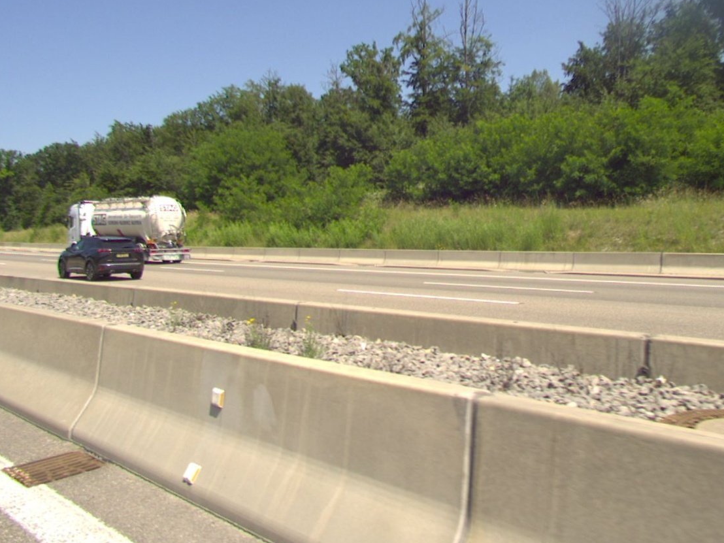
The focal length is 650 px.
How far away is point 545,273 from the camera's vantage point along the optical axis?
25.5m

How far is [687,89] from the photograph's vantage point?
1624 inches

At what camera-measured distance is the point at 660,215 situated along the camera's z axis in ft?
95.5

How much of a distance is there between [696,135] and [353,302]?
30.9 metres

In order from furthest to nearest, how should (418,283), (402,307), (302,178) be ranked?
(302,178)
(418,283)
(402,307)

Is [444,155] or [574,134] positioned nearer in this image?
[574,134]

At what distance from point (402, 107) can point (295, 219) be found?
119ft

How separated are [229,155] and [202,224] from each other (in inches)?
1426

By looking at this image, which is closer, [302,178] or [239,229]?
[239,229]

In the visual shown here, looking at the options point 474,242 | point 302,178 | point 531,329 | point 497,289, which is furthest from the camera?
point 302,178

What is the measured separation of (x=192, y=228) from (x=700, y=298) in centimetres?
2795

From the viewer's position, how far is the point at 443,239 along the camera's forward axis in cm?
3472

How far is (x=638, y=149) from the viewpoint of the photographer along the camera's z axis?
3611 cm

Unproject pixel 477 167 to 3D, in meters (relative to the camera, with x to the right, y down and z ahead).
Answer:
(7.87, -6.85, 43.38)

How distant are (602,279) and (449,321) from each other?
12.7 m

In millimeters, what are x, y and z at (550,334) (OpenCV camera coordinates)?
(2819, 909, 9596)

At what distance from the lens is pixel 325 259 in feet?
119

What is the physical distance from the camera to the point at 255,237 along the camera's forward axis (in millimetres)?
48376

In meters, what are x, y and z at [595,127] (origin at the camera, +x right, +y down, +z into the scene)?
(13.92, -8.35, 37.46)

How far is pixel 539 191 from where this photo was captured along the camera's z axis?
40363mm

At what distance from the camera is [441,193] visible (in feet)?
151

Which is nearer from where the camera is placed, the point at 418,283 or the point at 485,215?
the point at 418,283

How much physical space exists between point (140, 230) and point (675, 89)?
33.9 meters
